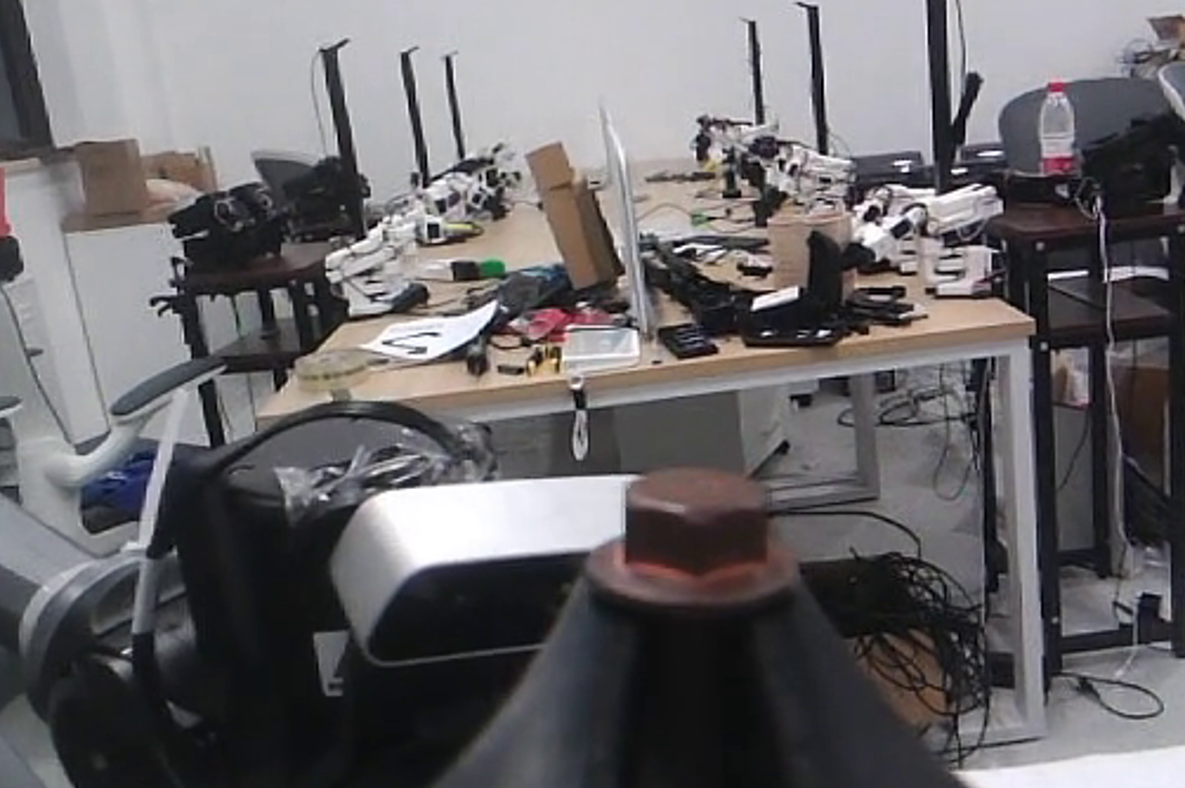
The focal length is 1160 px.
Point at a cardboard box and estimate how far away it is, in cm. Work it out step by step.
Location: (572, 206)
Endpoints: (547, 145), (600, 284)
Size in pixels = sqrt((600 - 547)^2 + (284 - 145)^2) = 149 px
Real size: about 27.9 cm
Distance = focal length * real size / size in pixels = 1160 * 27.9 / 149 = 217.2 cm
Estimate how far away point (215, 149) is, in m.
4.442
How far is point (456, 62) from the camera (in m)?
4.365
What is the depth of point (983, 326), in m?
1.778
